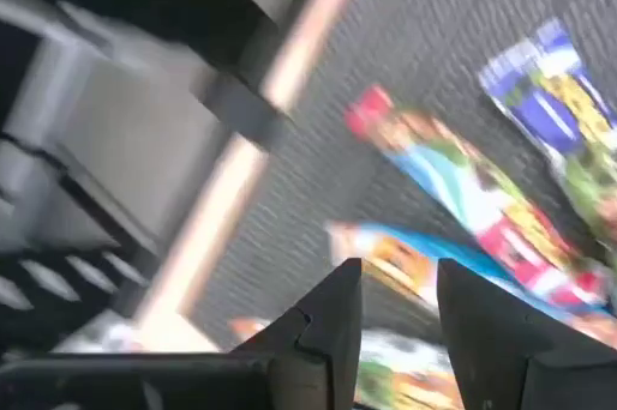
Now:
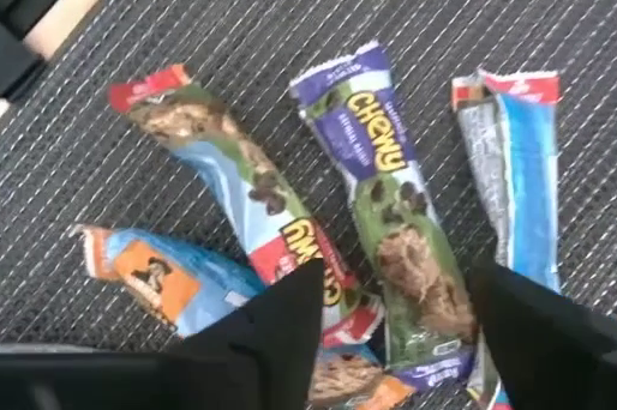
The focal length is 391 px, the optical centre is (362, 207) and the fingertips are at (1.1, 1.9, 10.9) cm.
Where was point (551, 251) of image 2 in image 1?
out of view
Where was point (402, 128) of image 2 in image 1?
[602, 97]
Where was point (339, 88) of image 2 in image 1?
[528, 73]
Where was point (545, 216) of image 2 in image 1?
out of view
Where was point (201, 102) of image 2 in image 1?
[413, 114]
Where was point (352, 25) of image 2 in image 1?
[528, 11]
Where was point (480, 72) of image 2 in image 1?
out of view
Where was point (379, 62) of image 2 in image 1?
[562, 39]
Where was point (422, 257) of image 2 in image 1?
out of view
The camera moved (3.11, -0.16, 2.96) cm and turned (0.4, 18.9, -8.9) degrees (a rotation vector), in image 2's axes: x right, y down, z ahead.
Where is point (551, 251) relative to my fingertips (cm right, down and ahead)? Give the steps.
Same point in image 1: out of view, so can't triangulate
Depth by eye ≈ 14.2 cm
Right of the camera = (x − centre x) × depth / focal length = (551 − 362) × 14.2 / 391 = 6.9 cm
Down from the camera = (y − centre y) × depth / focal length = (251 − 207) × 14.2 / 391 = 1.6 cm
From the fingertips = (right, down, depth) − fingertips = (6.9, 1.6, 14.2) − (1.1, 1.9, 10.9) = (5.8, -0.3, 3.3) cm
Would the fingertips close on that exact spot? no
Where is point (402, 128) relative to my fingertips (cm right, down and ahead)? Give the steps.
Same point in image 1: (602, 97)
Lens distortion: small
Without the rotation = (602, 97) rotated by (-0.4, -18.9, 8.9) degrees = (461, 138)
Shift in x = 461 − 402 = 59 px
Pixels from centre = 461 − 362 = 99 px
Depth = (focal length × move right − pixels from centre × move ahead) / shift = (391 × 3.11 − 99 × 2.96) / 59 = (1216.01 − 293.04) / 59 = 922.97 / 59 = 15.6 cm
Right of the camera = (x − centre x) × depth / focal length = (402 − 362) × 15.6 / 391 = 1.6 cm
Down from the camera = (y − centre y) × depth / focal length = (128 − 207) × 15.6 / 391 = -3.2 cm
From the fingertips = (right, down, depth) − fingertips = (1.6, -3.2, 15.6) − (1.1, 1.9, 10.9) = (0.5, -5.1, 4.7) cm
Would the fingertips close on that exact spot? no
